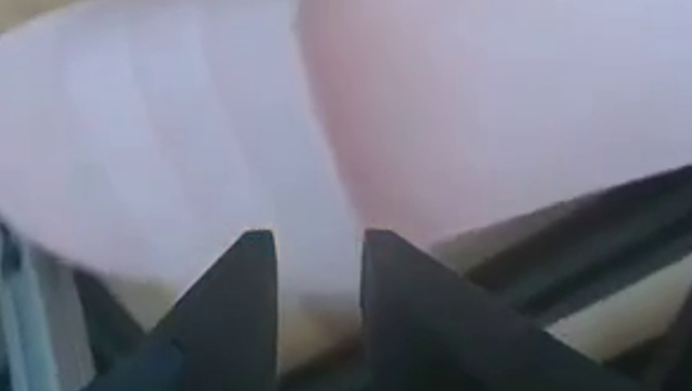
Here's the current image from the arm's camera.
(1) how far away is the striped strap at (117, 131) from the camera in this shot
Answer in centimetres. Answer in a sentence.
Solution: It's roughly 20.7 cm from the lens.
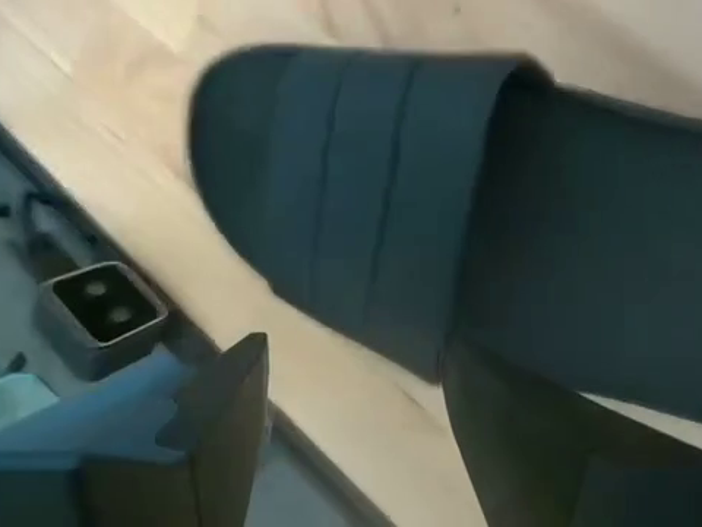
(2) how far away is the strap at (350, 191) from the camera in this shot
Answer in centimetres. Answer in a sentence.
Solution: It's roughly 13.8 cm from the lens.
